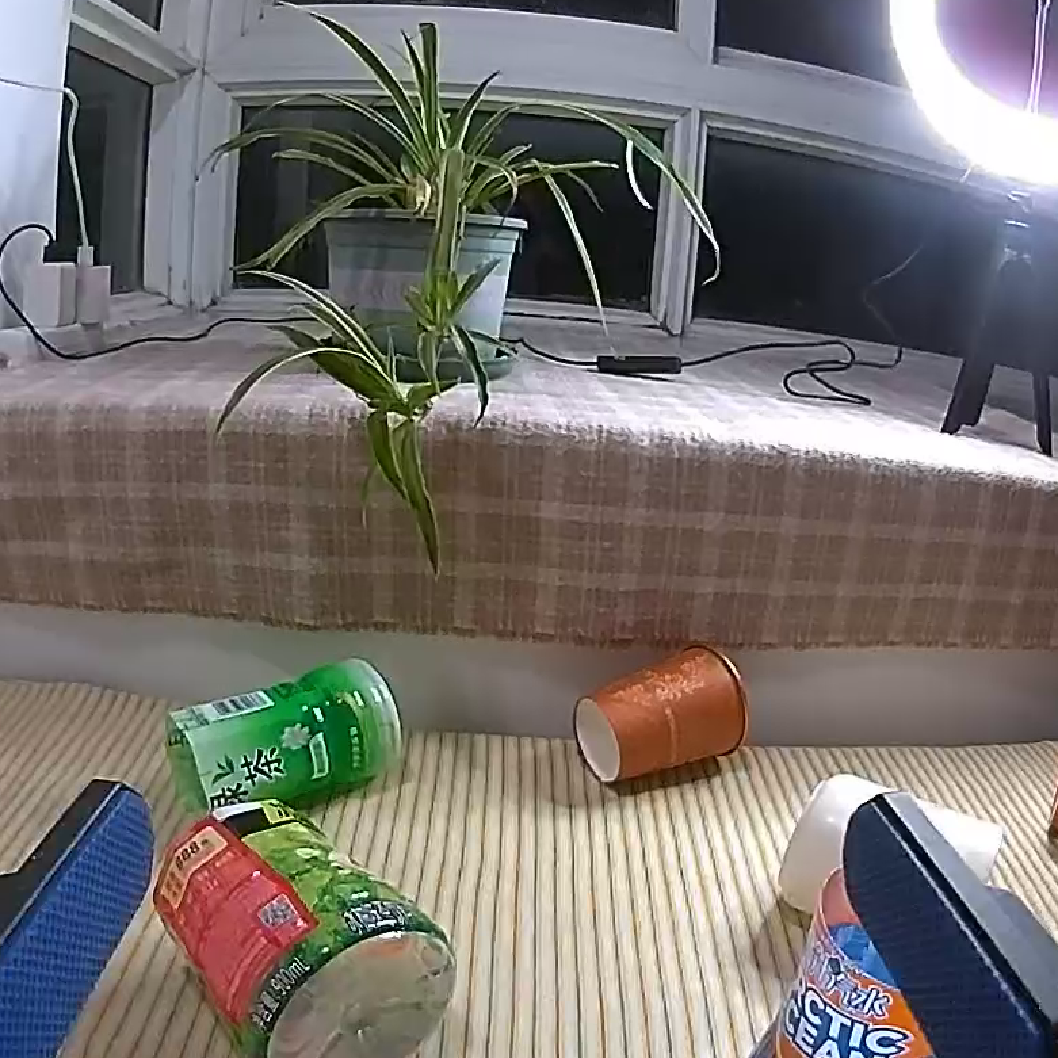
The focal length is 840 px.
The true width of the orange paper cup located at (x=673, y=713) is 0.06 meters.
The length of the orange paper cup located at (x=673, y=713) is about 0.10 meters.
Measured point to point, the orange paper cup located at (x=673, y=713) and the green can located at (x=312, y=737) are 0.20 meters apart.
